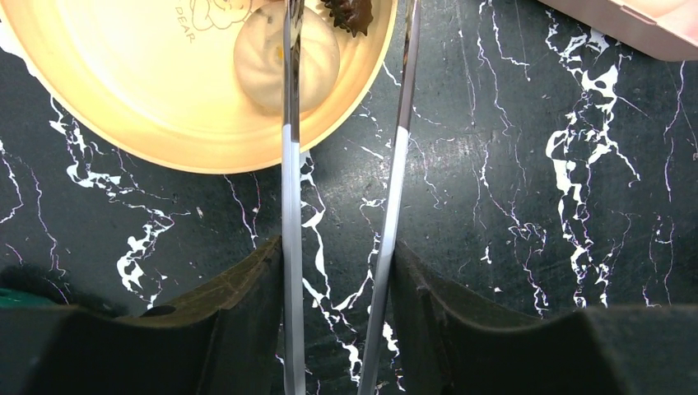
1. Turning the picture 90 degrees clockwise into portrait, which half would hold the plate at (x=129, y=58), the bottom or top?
Top.
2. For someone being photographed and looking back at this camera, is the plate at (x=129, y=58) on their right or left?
Right.
